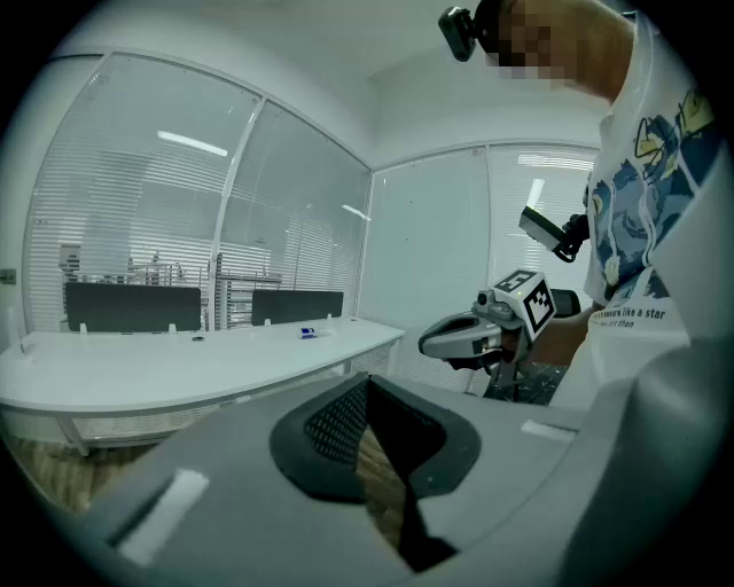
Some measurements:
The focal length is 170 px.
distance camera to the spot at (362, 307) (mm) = 1678
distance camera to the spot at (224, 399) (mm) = 404
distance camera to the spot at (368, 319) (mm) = 1631
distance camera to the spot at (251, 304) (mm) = 973
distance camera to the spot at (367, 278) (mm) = 1660
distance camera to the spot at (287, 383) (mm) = 612
